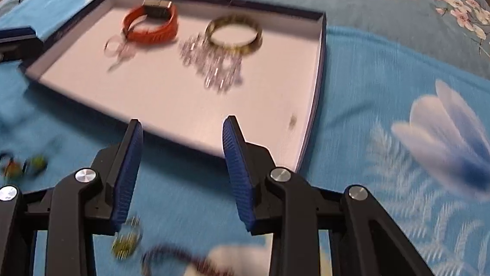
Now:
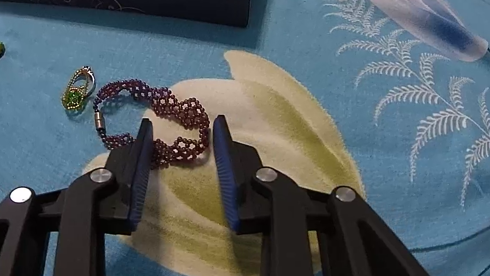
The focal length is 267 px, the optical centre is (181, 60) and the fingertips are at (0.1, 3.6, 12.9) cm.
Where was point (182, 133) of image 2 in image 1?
out of view
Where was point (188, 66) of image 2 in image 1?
[228, 229]
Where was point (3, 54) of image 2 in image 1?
[45, 169]
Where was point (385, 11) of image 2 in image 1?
[421, 162]
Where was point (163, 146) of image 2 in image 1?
out of view
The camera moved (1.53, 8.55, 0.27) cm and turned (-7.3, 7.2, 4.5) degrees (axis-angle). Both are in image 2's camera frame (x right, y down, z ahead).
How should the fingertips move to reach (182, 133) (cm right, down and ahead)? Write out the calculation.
Same point in image 1: out of view, so can't triangulate
Estimated depth ≈ 13.1 cm
Right of the camera = (x - centre x) * depth / focal length = (182 - 181) * 13.1 / 267 = 0.0 cm
Down from the camera = (y - centre y) * depth / focal length = (133 - 60) * 13.1 / 267 = 3.6 cm
From the fingertips = (right, down, depth) - fingertips = (0.0, 3.6, 13.1) - (0.1, 3.6, 12.9) = (-0.1, 0.0, 0.2) cm
Between the fingers? yes
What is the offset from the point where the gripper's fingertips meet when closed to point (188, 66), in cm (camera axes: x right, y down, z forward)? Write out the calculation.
Same point in image 1: (228, 229)
Lens distortion: too large to triangulate
Estimated depth ≈ 15.9 cm
Right of the camera = (x - centre x) * depth / focal length = (188 - 181) * 15.9 / 267 = 0.4 cm
Down from the camera = (y - centre y) * depth / focal length = (66 - 60) * 15.9 / 267 = 0.4 cm
From the fingertips = (right, down, depth) - fingertips = (0.4, 0.4, 15.9) - (0.1, 3.6, 12.9) = (0.3, -3.2, 3.0) cm
Between the fingers? no
